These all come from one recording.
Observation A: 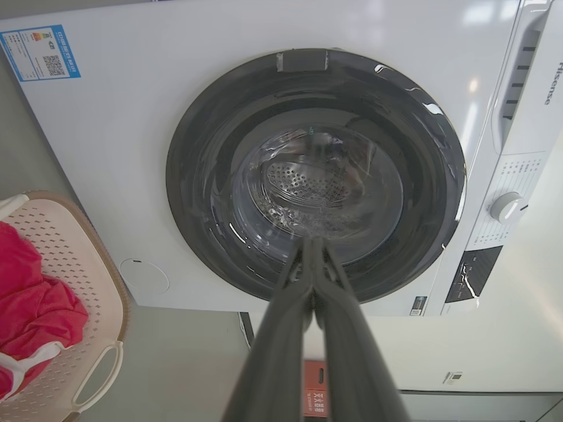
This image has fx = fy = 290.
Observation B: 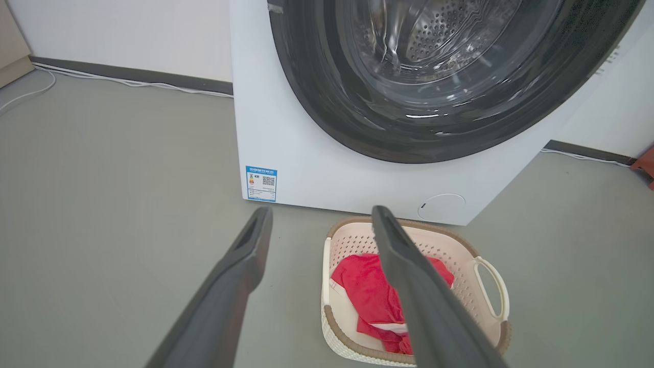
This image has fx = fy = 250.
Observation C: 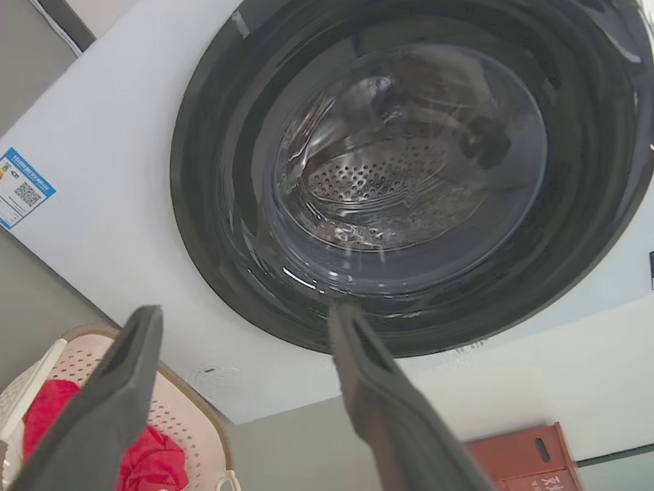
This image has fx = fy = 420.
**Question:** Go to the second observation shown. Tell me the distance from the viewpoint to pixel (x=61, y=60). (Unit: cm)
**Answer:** 118.1 cm.

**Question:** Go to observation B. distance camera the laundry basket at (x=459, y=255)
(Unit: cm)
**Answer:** Its depth is about 51.8 cm.

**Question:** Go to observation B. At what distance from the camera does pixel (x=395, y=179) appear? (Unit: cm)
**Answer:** About 62.4 cm from the camera.

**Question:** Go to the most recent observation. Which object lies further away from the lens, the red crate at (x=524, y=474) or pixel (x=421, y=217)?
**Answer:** That's the red crate at (x=524, y=474).

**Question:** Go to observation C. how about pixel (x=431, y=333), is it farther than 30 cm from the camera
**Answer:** Yes

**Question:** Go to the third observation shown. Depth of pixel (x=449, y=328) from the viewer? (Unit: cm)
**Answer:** The depth is 63.4 cm.

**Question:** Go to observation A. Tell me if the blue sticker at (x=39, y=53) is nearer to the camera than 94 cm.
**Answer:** Yes

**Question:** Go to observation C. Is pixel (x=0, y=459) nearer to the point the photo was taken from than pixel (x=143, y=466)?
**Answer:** Yes

